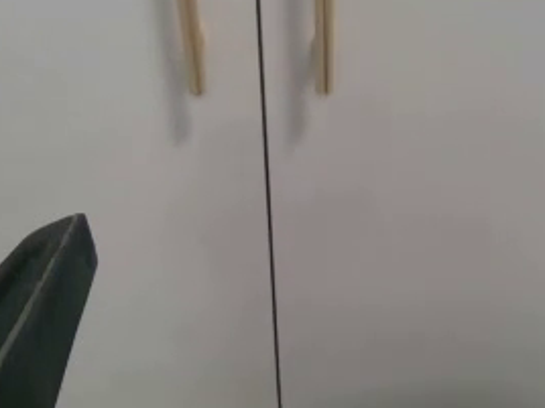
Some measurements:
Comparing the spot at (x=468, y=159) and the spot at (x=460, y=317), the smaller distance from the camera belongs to the spot at (x=468, y=159).
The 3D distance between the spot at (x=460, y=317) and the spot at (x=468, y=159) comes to 164 mm.
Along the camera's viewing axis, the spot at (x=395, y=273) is 555 mm out.
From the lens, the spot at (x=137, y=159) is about 493 mm away.
